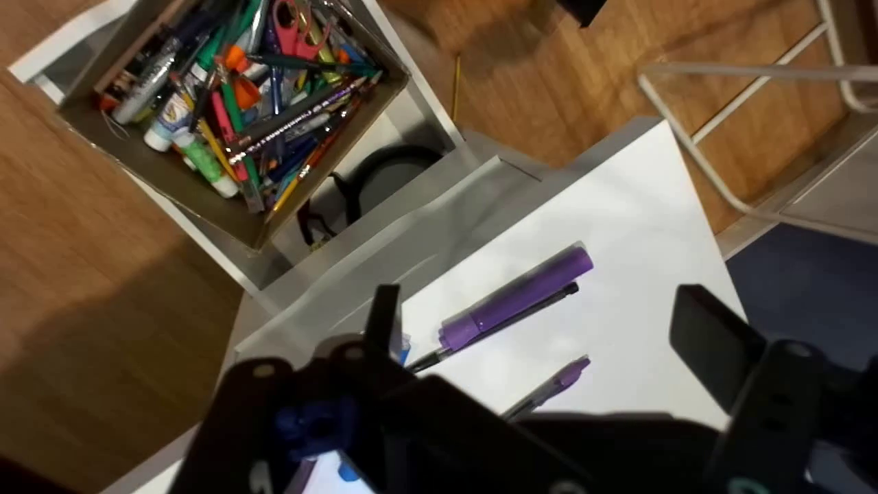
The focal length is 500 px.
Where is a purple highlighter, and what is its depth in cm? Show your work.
Pixel: (517, 295)
Opposite edges: (440, 343), (587, 254)
Span in pixels = √((587 − 440)² + (343 − 254)²) = 172 px
Real span ≈ 12.1 cm
Distance from the camera = focal length × real span ÷ span in pixels = 500 × 12.1 ÷ 172 = 35.2 cm
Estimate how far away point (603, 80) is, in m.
1.087
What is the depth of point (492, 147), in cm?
56.6
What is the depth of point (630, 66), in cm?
108.8
